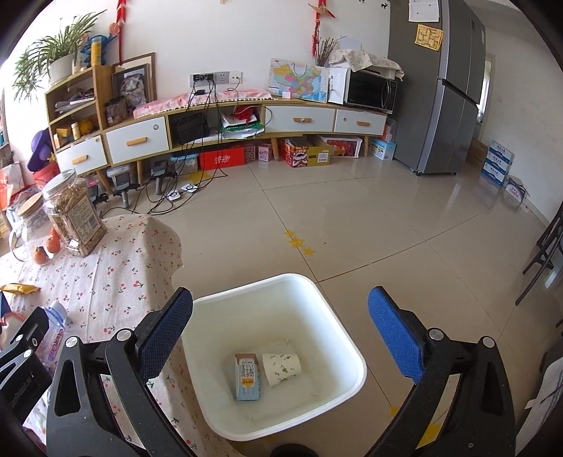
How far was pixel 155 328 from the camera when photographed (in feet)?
0.226

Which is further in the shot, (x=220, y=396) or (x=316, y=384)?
(x=316, y=384)

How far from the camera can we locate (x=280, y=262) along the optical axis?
2.387ft

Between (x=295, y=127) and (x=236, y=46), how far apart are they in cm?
68.9

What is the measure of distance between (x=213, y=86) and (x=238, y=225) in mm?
851

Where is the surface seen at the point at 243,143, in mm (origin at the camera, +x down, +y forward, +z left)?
(-544, 1279, 239)

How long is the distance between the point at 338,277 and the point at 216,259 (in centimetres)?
41.6

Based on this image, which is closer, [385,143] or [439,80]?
[439,80]

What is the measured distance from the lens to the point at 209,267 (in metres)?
0.691

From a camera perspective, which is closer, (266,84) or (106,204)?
(106,204)

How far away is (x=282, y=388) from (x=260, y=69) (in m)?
1.608

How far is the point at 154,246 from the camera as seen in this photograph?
37.8 cm

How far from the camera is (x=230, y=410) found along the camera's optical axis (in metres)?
0.313

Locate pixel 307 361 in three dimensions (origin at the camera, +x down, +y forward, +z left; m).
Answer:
(0.296, 0.420, -0.057)

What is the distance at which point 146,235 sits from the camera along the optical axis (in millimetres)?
352

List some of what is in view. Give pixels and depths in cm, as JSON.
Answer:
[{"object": "paper cup", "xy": [282, 369], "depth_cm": 41.5}, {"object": "small carton", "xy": [247, 378], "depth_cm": 39.8}]

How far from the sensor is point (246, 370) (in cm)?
41.2

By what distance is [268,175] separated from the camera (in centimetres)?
121.6
